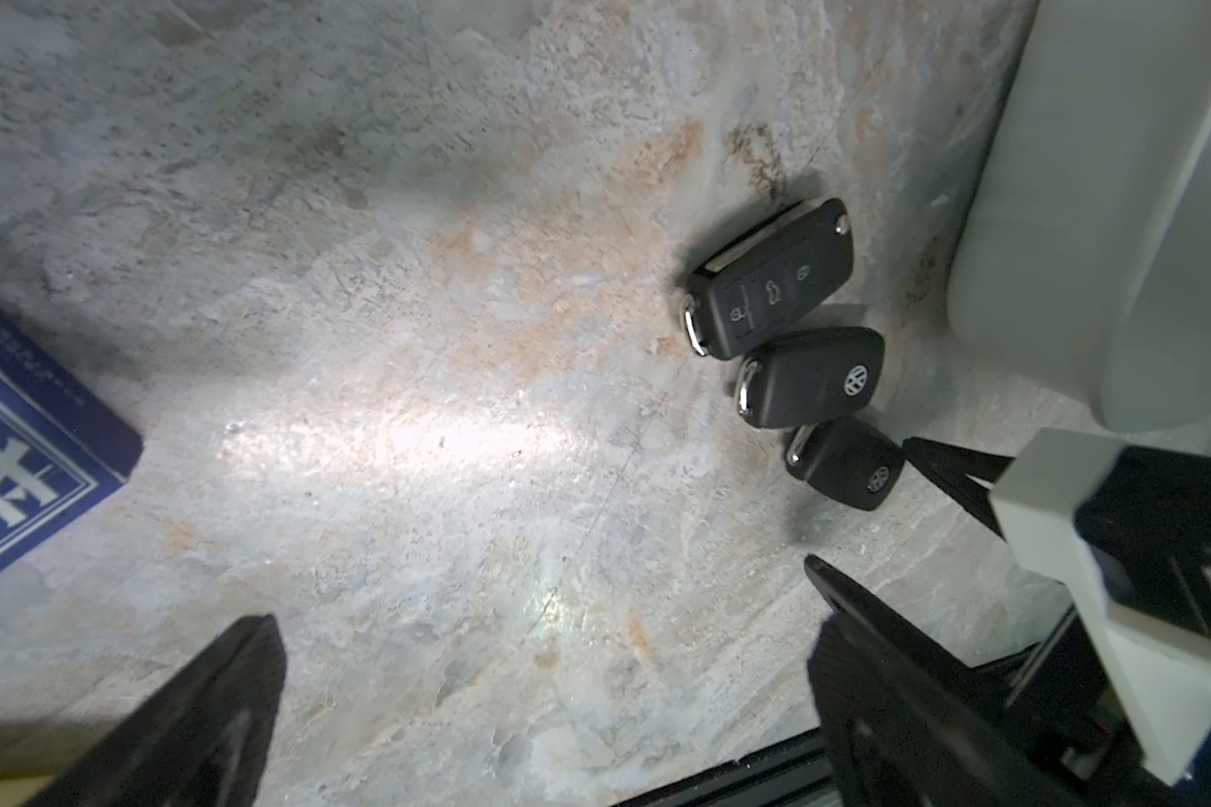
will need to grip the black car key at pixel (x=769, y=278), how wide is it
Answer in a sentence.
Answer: The width of the black car key at pixel (x=769, y=278) is 3.4cm.
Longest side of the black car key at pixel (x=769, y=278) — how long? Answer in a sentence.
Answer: In real life, the black car key at pixel (x=769, y=278) is about 6.5cm long.
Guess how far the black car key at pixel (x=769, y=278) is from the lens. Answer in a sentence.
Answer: The black car key at pixel (x=769, y=278) sits 17.5cm from the camera.
